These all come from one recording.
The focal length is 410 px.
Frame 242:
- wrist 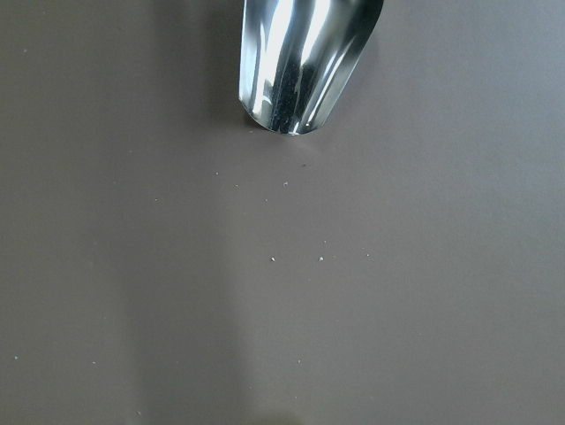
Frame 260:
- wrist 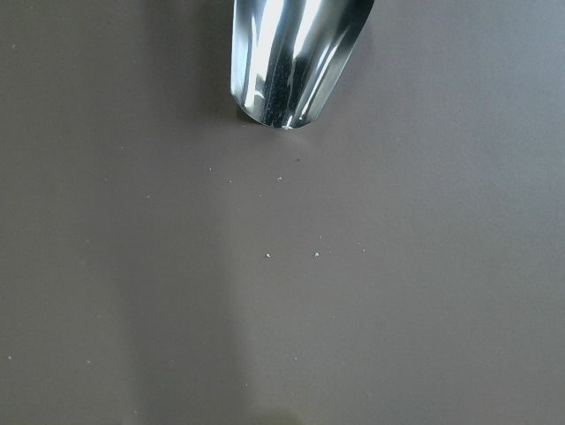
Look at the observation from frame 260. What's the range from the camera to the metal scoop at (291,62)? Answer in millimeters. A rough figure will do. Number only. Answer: 300
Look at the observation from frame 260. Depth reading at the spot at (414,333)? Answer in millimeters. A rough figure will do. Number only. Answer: 332
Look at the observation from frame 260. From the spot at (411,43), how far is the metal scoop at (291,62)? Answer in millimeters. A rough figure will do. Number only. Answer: 97
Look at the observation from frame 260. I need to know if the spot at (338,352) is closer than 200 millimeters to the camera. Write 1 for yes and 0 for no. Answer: 0
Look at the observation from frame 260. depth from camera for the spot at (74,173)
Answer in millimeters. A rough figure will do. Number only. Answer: 325
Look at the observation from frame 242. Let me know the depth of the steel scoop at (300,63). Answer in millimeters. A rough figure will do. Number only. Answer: 304
